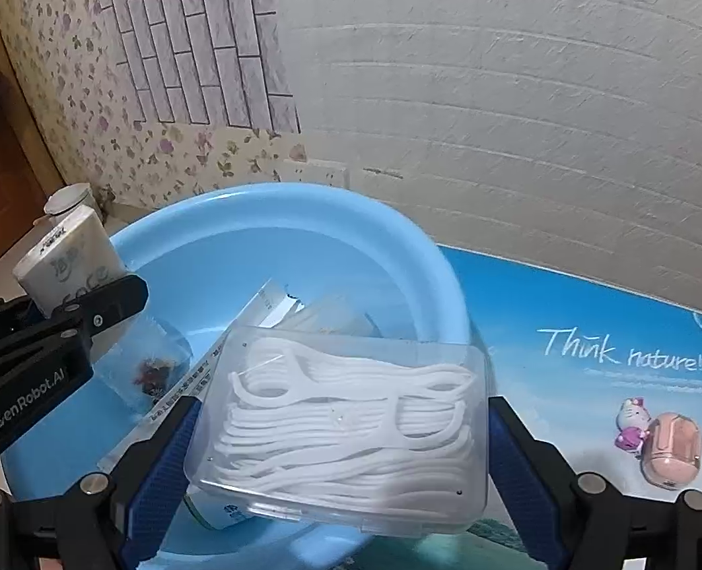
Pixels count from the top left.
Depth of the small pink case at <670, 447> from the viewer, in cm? 16.6
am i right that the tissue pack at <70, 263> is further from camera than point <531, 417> Nope.
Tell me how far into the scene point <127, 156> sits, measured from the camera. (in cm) 125.8
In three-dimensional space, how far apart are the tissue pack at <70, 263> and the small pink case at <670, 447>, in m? 0.325
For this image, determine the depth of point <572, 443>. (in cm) 20.8
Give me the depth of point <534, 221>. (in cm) 72.4
